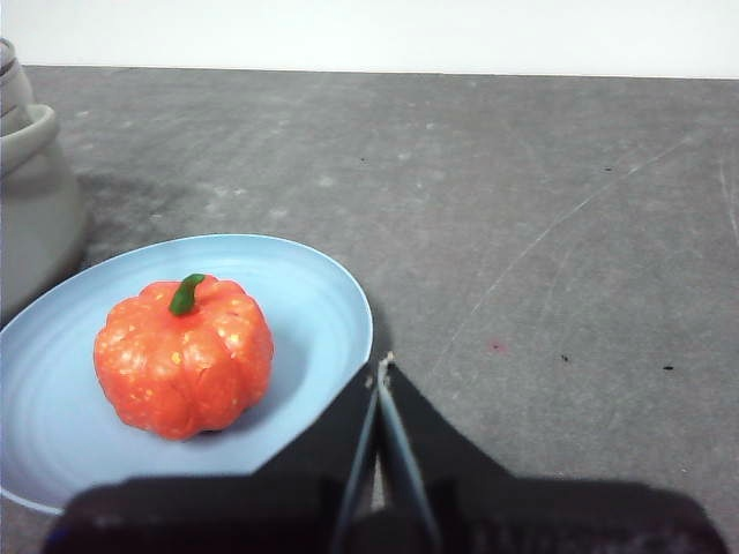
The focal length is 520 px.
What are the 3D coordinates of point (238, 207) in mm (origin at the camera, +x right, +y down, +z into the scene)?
(-118, -58, 438)

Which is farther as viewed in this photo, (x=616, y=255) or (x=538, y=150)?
(x=538, y=150)

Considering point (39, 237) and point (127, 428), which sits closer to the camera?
point (127, 428)

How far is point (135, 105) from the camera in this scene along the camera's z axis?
2.143 feet

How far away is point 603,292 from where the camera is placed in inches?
13.09

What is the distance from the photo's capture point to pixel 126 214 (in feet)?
1.43

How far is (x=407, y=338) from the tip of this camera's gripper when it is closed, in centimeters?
17.4

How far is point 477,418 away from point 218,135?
0.44m

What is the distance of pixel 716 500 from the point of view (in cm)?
22.1

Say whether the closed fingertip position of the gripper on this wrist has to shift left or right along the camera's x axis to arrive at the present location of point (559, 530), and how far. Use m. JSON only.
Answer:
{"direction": "right", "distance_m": 0.018}

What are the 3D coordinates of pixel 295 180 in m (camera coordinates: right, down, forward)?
(-0.076, -0.087, 0.475)

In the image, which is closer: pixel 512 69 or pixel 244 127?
pixel 244 127

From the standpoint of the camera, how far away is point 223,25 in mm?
752

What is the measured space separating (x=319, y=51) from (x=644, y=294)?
591 mm

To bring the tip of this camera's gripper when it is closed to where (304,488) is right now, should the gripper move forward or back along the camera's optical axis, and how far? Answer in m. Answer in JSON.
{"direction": "back", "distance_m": 0.078}

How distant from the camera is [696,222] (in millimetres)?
393

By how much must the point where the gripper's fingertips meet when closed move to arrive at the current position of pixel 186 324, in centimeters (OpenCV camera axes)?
(-8.7, -0.4, 10.2)

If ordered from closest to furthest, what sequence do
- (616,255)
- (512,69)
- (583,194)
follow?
(616,255), (583,194), (512,69)

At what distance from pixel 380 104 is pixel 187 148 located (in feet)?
0.76

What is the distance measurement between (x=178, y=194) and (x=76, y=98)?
1.144ft

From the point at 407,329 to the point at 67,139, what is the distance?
479 millimetres

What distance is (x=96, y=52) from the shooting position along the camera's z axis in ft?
2.66

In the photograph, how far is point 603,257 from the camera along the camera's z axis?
36.2cm

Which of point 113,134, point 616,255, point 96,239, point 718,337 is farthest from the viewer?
point 113,134

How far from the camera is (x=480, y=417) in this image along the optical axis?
0.26 meters

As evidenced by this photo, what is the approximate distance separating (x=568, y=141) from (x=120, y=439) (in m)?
0.47

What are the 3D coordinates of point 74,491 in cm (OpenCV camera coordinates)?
(-13.4, 9.5, 23.0)
